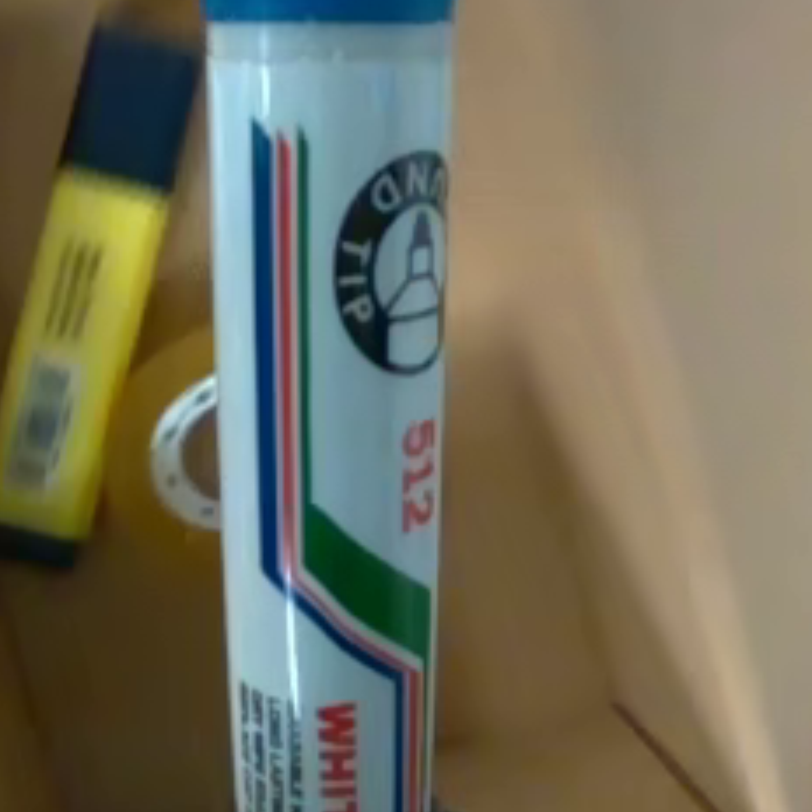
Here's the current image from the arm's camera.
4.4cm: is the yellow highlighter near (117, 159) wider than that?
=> No
